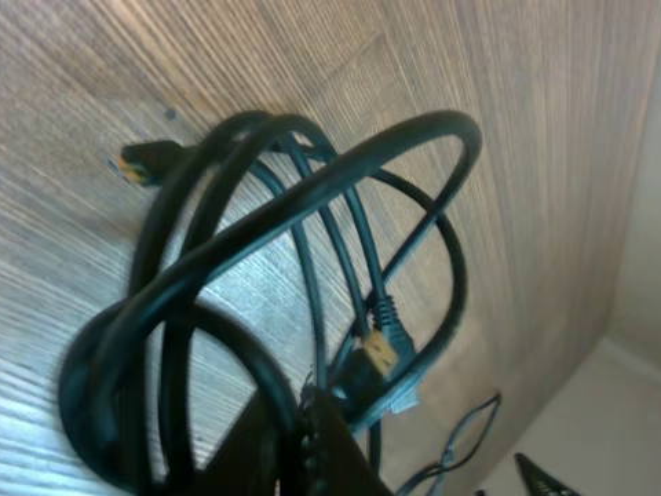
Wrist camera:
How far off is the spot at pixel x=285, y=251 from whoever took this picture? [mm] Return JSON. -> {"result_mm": 243}
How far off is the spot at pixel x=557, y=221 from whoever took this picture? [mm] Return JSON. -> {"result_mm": 483}
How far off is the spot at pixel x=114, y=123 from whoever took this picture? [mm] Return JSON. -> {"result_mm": 156}
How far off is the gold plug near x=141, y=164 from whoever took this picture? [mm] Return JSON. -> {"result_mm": 166}
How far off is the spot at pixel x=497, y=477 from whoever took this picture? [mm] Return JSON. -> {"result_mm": 893}
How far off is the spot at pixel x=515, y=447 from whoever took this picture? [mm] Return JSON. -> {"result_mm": 910}
